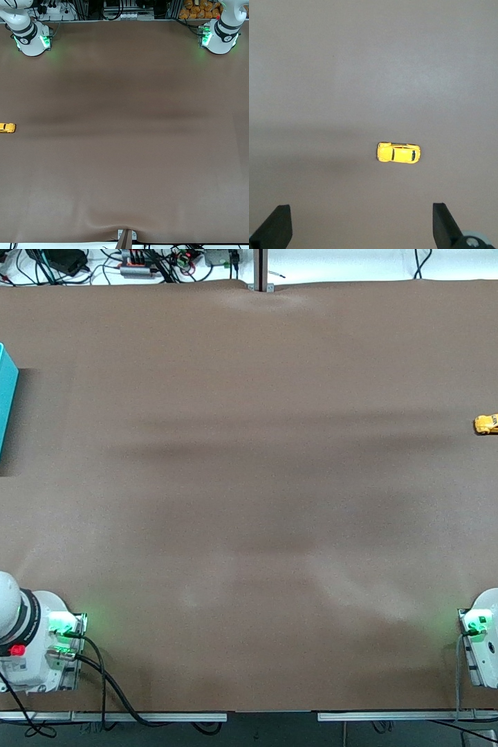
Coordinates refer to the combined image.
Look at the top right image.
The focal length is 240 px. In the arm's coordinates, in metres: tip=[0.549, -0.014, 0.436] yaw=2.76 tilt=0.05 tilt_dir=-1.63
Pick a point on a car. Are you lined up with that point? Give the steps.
Car: pixel (399, 153)
Spot straight below the gripper: (375, 130)
Gap right in the picture ≈ 0.056 m
Gap up in the picture ≈ -0.052 m
Picture right, in the arm's axes = (cos(yaw), sin(yaw)) = (cos(2.76), sin(2.76)) = (-0.928, 0.372)
Picture up, in the arm's axes = (-sin(yaw), cos(yaw)) = (-0.372, -0.928)
Move = gap right · picture right + gap up · picture up = 0.056 · (-0.928, 0.372) + (-0.052) · (-0.372, -0.928) = (-0.033, 0.069) m
Target = tip + move = (0.549, -0.014) + (-0.033, 0.069) = (0.516, 0.055) m
Distance to move = √((-0.033)² + 0.069²) = 0.076 m
Lined up (within 0.02 m)? 0.076 ≥ 0.02, so no
